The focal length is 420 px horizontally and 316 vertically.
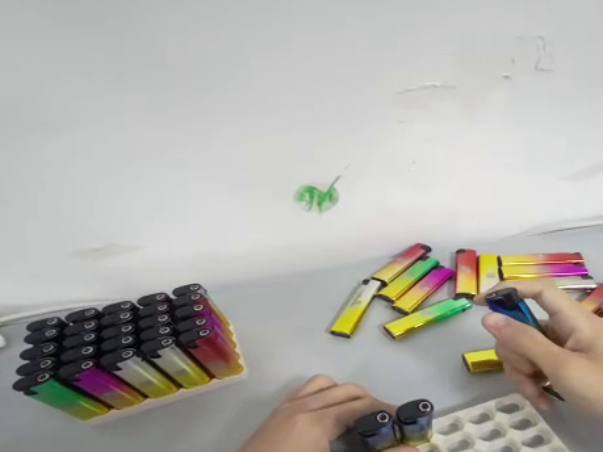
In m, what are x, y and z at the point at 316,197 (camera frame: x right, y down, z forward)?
(0.015, -0.031, 0.379)

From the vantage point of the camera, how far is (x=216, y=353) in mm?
293

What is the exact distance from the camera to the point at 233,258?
0.45 meters

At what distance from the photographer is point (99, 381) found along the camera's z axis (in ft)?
0.91

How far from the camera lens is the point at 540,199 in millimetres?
406

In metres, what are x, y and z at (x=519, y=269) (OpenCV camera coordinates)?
(0.209, 0.054, 0.371)

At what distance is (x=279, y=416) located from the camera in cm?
23.6

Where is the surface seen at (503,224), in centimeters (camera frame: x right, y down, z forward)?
(21.3, -0.3, 41.8)

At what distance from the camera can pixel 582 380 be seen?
7.09 inches

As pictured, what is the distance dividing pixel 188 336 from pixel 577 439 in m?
0.27

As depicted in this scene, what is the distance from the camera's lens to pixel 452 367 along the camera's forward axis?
290mm

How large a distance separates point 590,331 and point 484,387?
0.11 m

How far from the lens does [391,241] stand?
425 millimetres

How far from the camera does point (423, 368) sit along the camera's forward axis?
0.29 m
